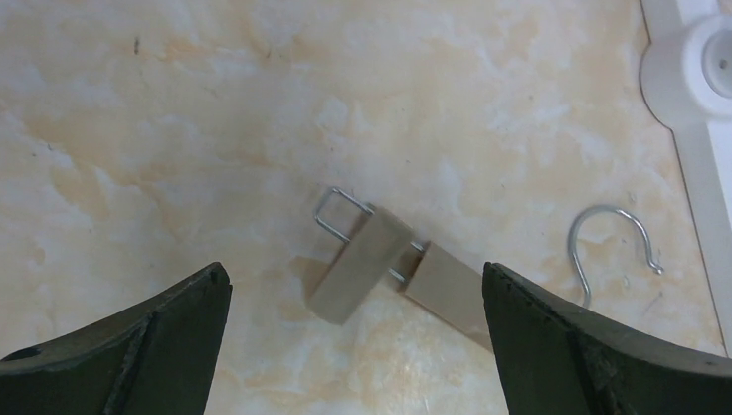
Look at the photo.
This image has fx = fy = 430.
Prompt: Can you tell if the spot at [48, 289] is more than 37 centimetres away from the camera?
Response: no

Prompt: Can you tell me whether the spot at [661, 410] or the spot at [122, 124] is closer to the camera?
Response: The spot at [661, 410] is closer.

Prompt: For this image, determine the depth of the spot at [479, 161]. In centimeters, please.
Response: Roughly 22.2 centimetres from the viewpoint.

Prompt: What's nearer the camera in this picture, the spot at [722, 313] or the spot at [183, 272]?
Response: The spot at [183, 272] is closer.

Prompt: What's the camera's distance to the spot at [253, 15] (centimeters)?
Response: The spot at [253, 15] sits about 19.9 centimetres away.

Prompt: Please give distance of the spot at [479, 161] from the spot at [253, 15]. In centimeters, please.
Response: Roughly 13.0 centimetres.

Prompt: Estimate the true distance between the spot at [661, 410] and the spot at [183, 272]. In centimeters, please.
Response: roughly 17.1 centimetres

